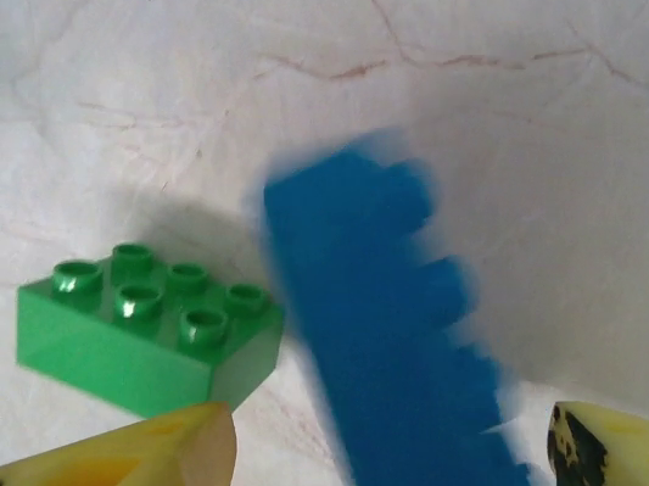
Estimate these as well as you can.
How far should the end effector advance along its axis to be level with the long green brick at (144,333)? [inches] Approximately 0.4 in.
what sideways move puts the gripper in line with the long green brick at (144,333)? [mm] Roughly 50 mm left for the long green brick at (144,333).
